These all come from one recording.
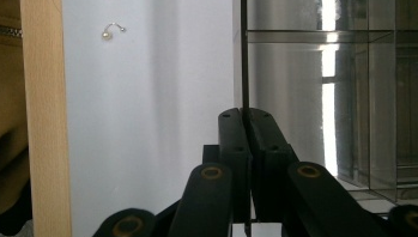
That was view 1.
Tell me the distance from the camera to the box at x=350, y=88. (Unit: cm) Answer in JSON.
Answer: {"value_cm": 19.5}
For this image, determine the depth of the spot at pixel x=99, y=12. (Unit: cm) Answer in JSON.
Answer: {"value_cm": 18.6}
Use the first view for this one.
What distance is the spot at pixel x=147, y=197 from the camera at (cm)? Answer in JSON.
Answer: {"value_cm": 19.6}
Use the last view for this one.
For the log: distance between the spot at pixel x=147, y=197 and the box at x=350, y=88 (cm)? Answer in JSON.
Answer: {"value_cm": 17.4}
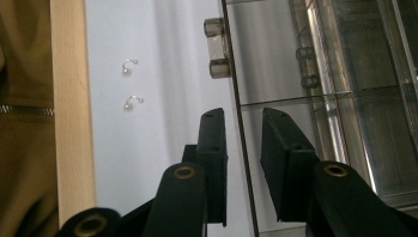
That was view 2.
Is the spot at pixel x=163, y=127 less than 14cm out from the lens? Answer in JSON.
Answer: {"value": false}
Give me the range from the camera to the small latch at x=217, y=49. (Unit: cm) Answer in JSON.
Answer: {"value_cm": 14.9}
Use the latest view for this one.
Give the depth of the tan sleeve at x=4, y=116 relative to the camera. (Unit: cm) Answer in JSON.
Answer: {"value_cm": 23.7}
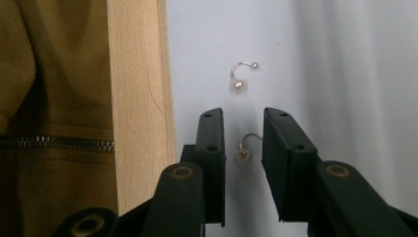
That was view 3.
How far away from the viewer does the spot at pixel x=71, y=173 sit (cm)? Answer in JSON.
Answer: {"value_cm": 15.3}
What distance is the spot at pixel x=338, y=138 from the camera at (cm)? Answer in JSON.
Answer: {"value_cm": 11.3}
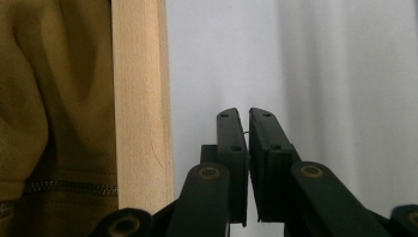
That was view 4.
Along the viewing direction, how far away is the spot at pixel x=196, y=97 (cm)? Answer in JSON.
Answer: {"value_cm": 13.9}
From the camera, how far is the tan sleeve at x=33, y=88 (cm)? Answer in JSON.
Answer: {"value_cm": 13.9}
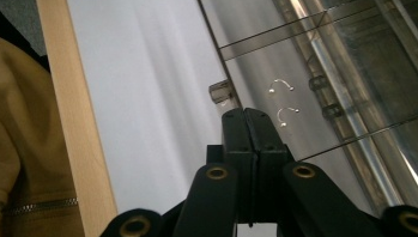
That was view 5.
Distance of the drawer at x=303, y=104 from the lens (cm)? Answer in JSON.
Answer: {"value_cm": 21.9}
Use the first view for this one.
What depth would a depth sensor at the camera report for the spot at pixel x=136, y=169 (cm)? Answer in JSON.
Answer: {"value_cm": 19.4}
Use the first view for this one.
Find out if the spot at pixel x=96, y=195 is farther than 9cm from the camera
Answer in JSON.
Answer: {"value": true}
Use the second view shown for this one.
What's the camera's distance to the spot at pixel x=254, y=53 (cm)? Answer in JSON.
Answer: {"value_cm": 23.5}
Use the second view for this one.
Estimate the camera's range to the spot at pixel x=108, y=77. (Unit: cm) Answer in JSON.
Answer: {"value_cm": 22.7}
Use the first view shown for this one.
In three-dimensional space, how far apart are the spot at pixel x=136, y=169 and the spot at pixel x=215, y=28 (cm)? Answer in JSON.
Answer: {"value_cm": 11.8}
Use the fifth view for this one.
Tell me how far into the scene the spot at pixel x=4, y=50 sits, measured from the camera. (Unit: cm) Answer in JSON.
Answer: {"value_cm": 28.5}
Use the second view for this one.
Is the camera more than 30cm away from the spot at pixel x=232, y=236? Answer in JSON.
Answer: {"value": false}
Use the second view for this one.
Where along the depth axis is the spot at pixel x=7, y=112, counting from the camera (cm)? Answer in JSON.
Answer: {"value_cm": 23.8}
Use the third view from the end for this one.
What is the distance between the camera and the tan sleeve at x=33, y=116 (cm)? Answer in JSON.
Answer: {"value_cm": 14.9}
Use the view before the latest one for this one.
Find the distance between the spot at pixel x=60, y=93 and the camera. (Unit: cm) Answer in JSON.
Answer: {"value_cm": 15.4}
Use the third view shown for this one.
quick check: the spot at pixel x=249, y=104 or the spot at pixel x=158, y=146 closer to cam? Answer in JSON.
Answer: {"value": "spot at pixel x=249, y=104"}
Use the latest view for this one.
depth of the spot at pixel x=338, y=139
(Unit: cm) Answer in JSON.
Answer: {"value_cm": 21.0}
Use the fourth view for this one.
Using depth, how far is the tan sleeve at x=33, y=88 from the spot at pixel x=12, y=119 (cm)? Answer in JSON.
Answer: {"value_cm": 2.2}
